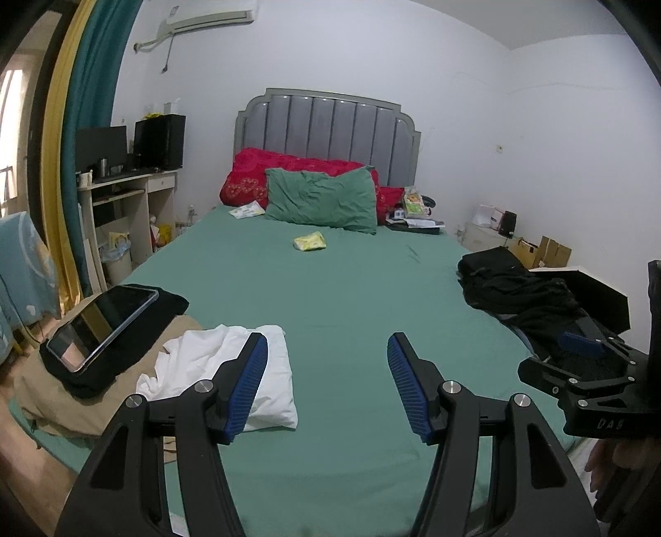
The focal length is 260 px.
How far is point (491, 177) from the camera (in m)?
2.034
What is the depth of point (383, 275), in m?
0.849
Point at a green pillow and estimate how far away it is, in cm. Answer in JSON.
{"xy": [322, 200], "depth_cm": 129.5}
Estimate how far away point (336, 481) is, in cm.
24.4
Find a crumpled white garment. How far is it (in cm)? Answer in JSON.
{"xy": [273, 386], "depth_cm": 33.1}
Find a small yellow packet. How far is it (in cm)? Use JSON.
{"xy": [310, 242], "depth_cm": 98.7}
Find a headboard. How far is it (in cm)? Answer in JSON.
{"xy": [326, 132], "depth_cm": 172.0}
